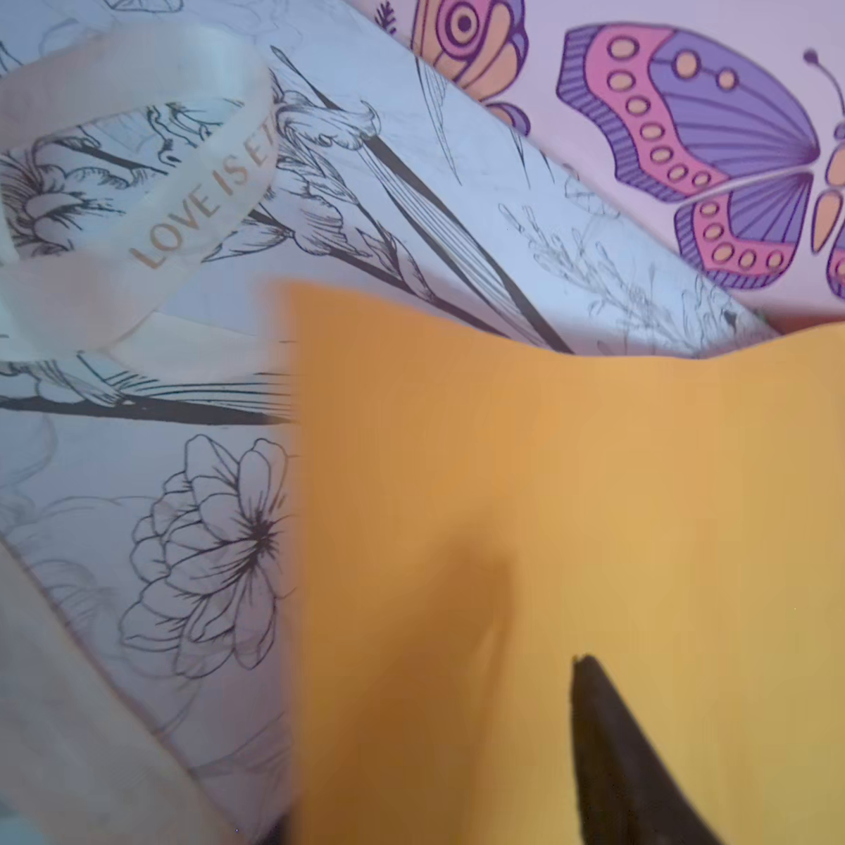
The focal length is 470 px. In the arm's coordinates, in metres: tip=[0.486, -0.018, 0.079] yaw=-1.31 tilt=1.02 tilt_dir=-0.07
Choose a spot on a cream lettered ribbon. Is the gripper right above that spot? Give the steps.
Cream lettered ribbon: at (34, 309)
Where the gripper would land: (380, 683)
Error right in the image ≈ -0.104 m
Error up in the image ≈ 0.079 m
Image right, in the arm's axes = (cos(yaw), sin(yaw)) = (cos(-1.31), sin(-1.31)) = (0.258, -0.966)
Image up, in the arm's axes = (-sin(yaw), cos(yaw)) = (0.966, 0.258)
Move = error right × image right + error up × image up = -0.104 × (0.258, -0.966) + 0.079 × (0.966, 0.258) = (0.049, 0.121) m
Goal = tip + move = (0.486, -0.018) + (0.049, 0.121) = (0.535, 0.103) m
Length of the move = √(0.049² + 0.121²) = 0.131 m
Lined up (within 0.02 m)? 0.131 ≥ 0.02, so no
